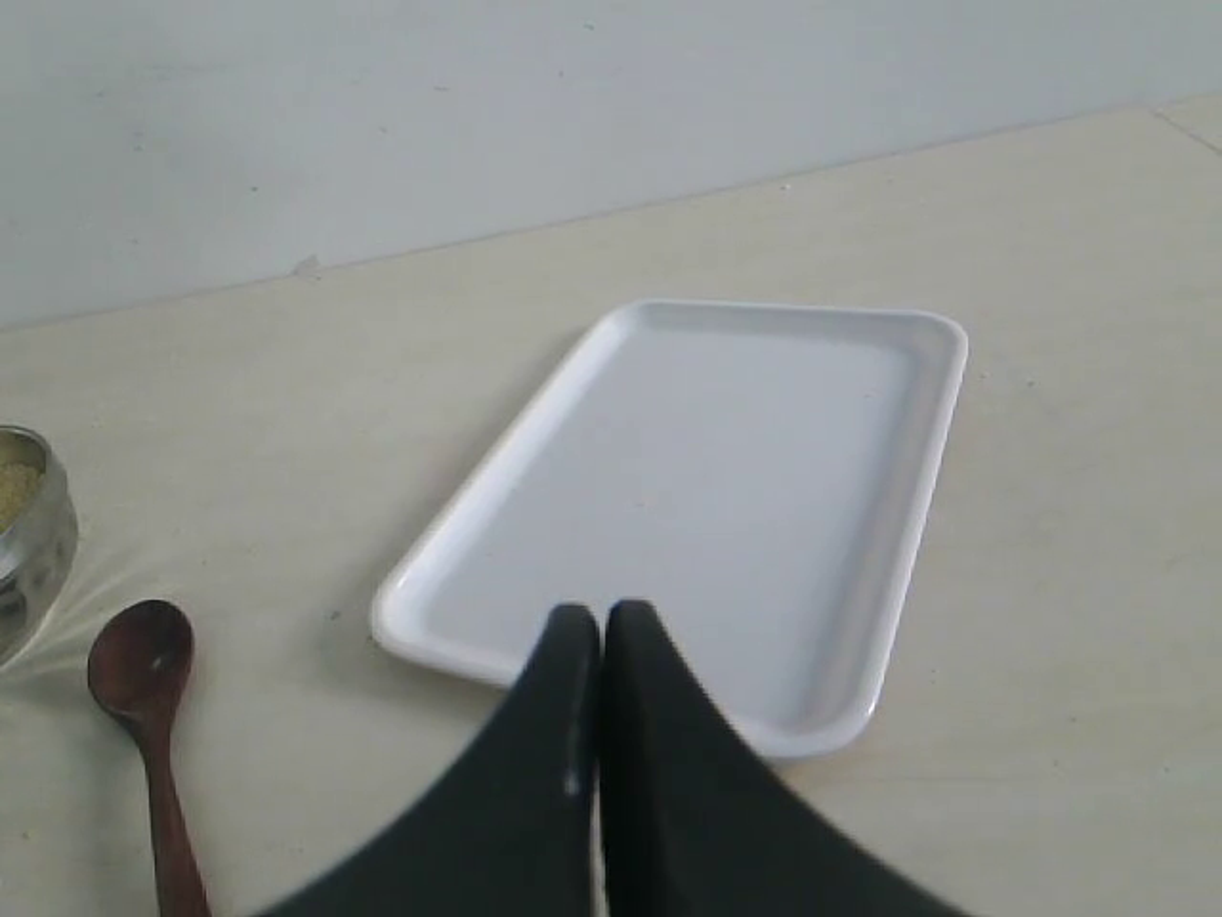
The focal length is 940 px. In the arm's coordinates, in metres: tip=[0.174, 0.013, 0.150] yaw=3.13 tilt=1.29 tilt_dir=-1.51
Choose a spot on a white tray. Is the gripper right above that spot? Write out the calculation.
White tray: pixel (722, 463)
Going straight down, the gripper lands: below the image
Error right in the image ~ 0.017 m
Error up in the image ~ 0.248 m
Image right, in the arm's axes = (cos(yaw), sin(yaw)) = (cos(3.13), sin(3.13)) = (-1.000, 0.012)
Image up, in the arm's axes = (-sin(yaw), cos(yaw)) = (-0.012, -1.000)
Move = error right * image right + error up * image up = 0.017 * (-1.000, 0.012) + 0.248 * (-0.012, -1.000) = (-0.020, -0.248) m
Target = tip + move = (0.174, 0.013) + (-0.020, -0.248) = (0.154, -0.235) m
Distance to move = sqrt((-0.020)**2 + (-0.248)**2) = 0.249 m
Lined up (within 0.02 m)? 0.249 >= 0.02, so no
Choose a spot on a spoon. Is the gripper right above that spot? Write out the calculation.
Spoon: pixel (142, 648)
Going straight down, the gripper lands: below the image
Error right in the image ~ -0.224 m
Error up in the image ~ 0.173 m
Image right, in the arm's axes = (cos(yaw), sin(yaw)) = (cos(3.13), sin(3.13)) = (-1.000, 0.012)
Image up, in the arm's axes = (-sin(yaw), cos(yaw)) = (-0.012, -1.000)
Move = error right * image right + error up * image up = -0.224 * (-1.000, 0.012) + 0.173 * (-0.012, -1.000) = (0.222, -0.176) m
Target = tip + move = (0.174, 0.013) + (0.222, -0.176) = (0.396, -0.163) m
Distance to move = sqrt(0.222**2 + (-0.176)**2) = 0.283 m
Lined up (within 0.02 m)? 0.283 >= 0.02, so no
